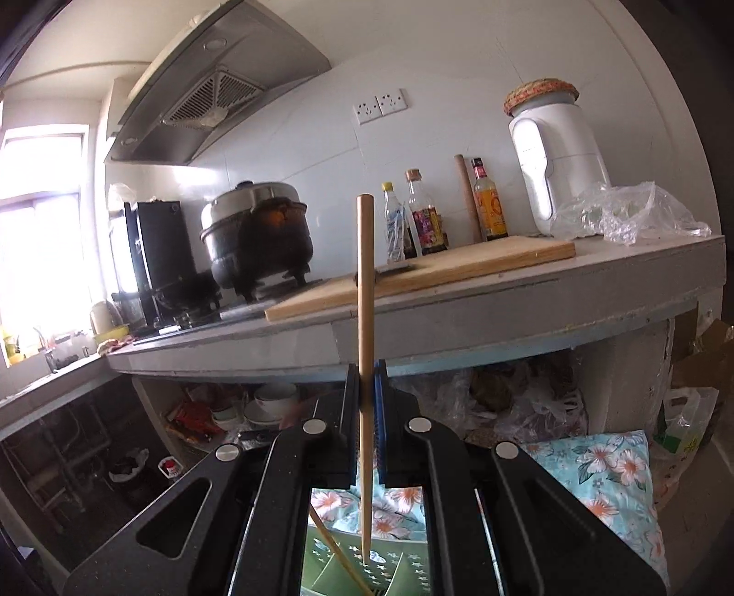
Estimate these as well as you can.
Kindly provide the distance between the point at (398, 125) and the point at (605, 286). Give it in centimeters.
The distance is about 77.5 cm.
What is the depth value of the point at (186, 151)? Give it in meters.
I'd estimate 0.996 m.
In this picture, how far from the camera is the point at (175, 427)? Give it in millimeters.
Maybe 818 mm.
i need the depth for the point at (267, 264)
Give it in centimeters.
Approximately 58.3 cm.
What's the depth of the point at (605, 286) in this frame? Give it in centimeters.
Its depth is about 22.0 cm.
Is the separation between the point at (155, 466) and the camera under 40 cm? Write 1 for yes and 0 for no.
0
